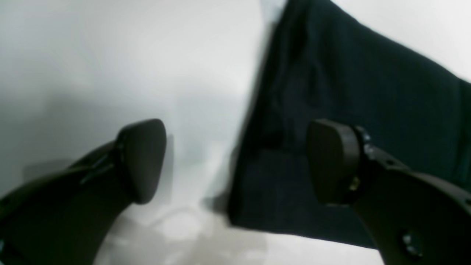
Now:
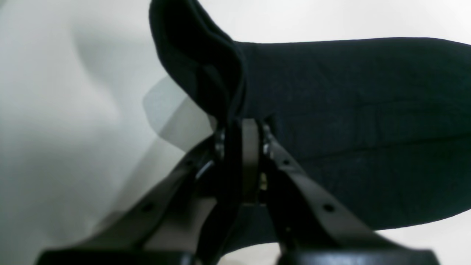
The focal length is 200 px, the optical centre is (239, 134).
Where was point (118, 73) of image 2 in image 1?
[156, 38]
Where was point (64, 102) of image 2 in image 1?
[78, 58]
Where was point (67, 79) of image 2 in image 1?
[87, 27]
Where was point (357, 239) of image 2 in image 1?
on the gripper
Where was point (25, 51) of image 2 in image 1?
out of view
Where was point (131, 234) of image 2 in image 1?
on the gripper
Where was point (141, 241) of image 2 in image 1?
on the gripper
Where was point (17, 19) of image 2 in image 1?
out of view
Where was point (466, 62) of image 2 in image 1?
out of view
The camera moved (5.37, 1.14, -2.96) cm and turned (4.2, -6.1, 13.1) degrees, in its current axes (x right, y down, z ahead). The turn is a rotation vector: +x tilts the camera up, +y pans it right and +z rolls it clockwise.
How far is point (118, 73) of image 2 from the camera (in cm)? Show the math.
In image 1: (156, 38)
Lens distortion: small
Without the rotation = (156, 38) rotated by (-4.2, 6.1, -13.1) degrees = (165, 76)
Disparity in x = 165 − 118 = 47 px
Pixels from centre = 165 − 239 = -74 px
Depth = (focal length × move right − pixels from centre × move ahead) ÷ disparity = (200 × 5.37 − (-74) × (-2.96)) ÷ 47 = (1074 − 219.04) ÷ 47 = 854.96 ÷ 47 = 18.2 cm
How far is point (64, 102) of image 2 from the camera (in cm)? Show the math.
In image 1: (78, 58)
Lens distortion: small
Without the rotation = (78, 58) rotated by (-4.2, 6.1, -13.1) degrees = (103, 112)
Disparity in x = 103 − 64 = 39 px
Pixels from centre = 103 − 239 = -136 px
Depth = (focal length × move right − pixels from centre × move ahead) ÷ disparity = (200 × 5.37 − (-136) × (-2.96)) ÷ 39 = (1074 − 402.56) ÷ 39 = 671.44 ÷ 39 = 17.2 cm
